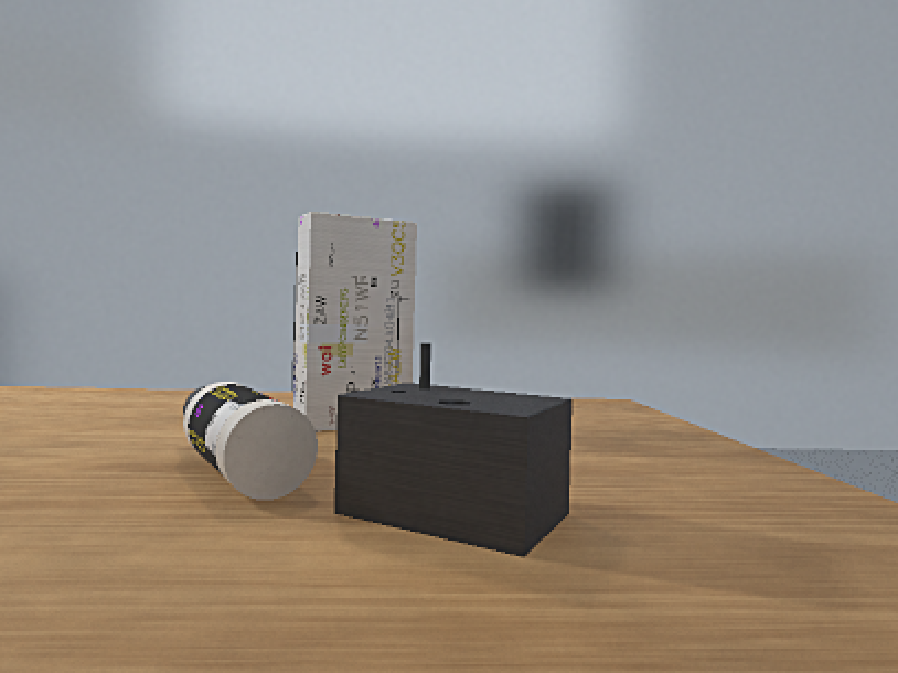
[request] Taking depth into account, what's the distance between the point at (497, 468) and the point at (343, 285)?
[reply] 25 centimeters
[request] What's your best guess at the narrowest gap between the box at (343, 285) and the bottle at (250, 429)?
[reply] 5 centimeters
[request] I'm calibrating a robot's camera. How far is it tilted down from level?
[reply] 2 deg
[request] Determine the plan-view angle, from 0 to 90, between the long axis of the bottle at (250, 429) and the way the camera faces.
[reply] 34 deg
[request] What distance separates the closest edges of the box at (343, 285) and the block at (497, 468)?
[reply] 14 centimeters
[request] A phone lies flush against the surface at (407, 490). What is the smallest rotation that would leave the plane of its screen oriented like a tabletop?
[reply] 90 deg
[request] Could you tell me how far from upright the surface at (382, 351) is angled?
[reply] 0 deg
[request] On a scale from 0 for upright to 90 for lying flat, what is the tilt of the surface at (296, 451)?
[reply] 0 deg
